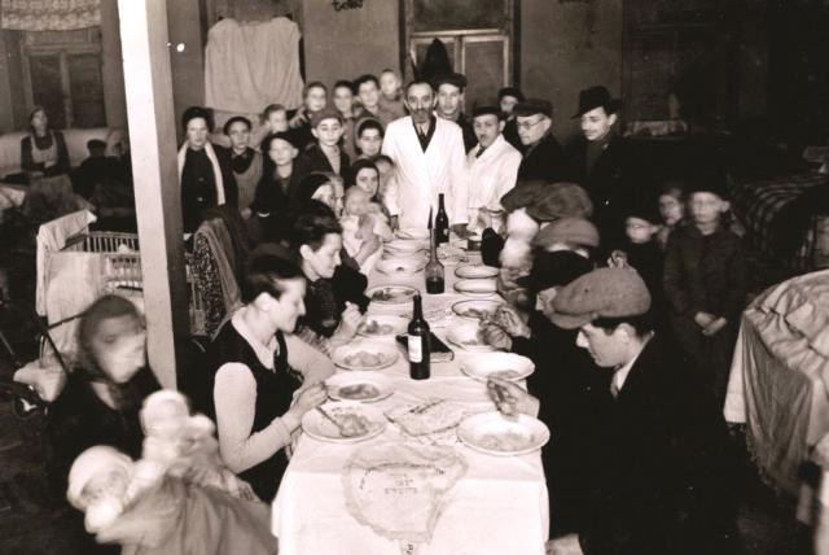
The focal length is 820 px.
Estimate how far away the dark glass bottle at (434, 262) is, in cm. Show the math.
Endpoints: (432, 229), (435, 294)
Actual size: about 35.0 cm
Size in the image = sqrt((435 - 432)^2 + (294 - 229)^2) = 65 px
Distance from the camera = focal length * actual size / size in the image = 820 * 35.0 / 65 = 441.5 cm
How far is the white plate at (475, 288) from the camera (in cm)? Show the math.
Endpoints: (452, 286), (497, 287)
Actual size: about 23.8 cm
Size in the image = sqrt((497 - 452)^2 + (287 - 286)^2) = 45 px
Distance from the camera = focal length * actual size / size in the image = 820 * 23.8 / 45 = 433.7 cm
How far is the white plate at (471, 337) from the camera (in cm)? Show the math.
Endpoints: (446, 330), (491, 350)
Actual size: about 20.9 cm
Size in the image = sqrt((491 - 446)^2 + (350 - 330)^2) = 49 px
Distance from the camera = focal length * actual size / size in the image = 820 * 20.9 / 49 = 349.8 cm
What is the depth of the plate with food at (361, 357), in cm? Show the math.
Endpoints: (331, 356), (399, 356)
Actual size: about 27.8 cm
Size in the image = 399 - 331 = 68 px
Distance from the camera = focal length * actual size / size in the image = 820 * 27.8 / 68 = 335.2 cm
